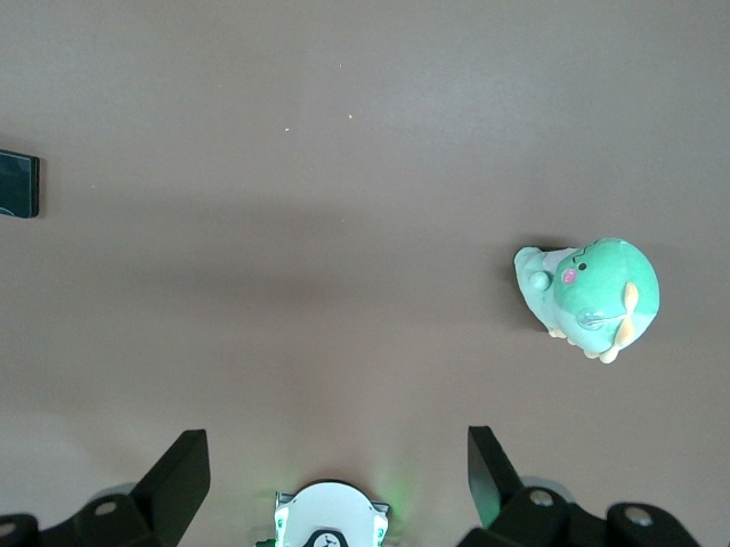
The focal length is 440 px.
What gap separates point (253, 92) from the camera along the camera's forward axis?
1.828 feet

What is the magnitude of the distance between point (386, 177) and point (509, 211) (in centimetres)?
17.2

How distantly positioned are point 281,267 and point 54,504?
591 mm

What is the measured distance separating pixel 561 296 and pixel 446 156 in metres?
0.230

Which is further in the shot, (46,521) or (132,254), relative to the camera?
(46,521)

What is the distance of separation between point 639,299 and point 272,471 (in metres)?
0.593

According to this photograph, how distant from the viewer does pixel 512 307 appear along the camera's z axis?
0.631 meters

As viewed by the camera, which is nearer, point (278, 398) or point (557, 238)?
point (557, 238)

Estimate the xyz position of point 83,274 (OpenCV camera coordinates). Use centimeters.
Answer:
(-40.8, -0.2, 62.9)

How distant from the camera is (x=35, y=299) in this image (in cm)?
64.1

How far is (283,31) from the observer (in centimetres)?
53.7

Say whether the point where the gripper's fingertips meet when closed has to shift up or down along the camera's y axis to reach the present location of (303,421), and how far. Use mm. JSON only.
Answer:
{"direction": "down", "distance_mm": 169}

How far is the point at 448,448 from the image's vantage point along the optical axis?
0.701 m

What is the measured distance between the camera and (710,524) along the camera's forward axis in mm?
734

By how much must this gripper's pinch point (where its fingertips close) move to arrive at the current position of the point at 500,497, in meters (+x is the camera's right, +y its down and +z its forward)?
(0.045, -0.002, -0.050)

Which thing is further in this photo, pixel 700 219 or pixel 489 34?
pixel 700 219

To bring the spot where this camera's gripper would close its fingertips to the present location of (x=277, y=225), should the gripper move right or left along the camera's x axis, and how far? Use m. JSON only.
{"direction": "left", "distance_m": 0.112}

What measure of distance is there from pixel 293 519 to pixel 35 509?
456mm

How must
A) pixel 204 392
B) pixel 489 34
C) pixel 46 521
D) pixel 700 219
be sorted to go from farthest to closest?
1. pixel 46 521
2. pixel 204 392
3. pixel 700 219
4. pixel 489 34

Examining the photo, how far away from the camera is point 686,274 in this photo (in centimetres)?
61.3

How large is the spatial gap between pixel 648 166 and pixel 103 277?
76.4 cm

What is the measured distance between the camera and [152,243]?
2.016ft

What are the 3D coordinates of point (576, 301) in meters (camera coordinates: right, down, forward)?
(0.219, 0.027, 0.460)

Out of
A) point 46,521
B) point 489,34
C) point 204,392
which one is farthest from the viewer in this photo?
point 46,521

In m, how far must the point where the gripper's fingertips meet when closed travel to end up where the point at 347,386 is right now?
0.521

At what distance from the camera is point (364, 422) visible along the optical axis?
2.265 feet

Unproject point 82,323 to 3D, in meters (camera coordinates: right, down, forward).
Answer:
(-0.424, 0.071, 0.651)
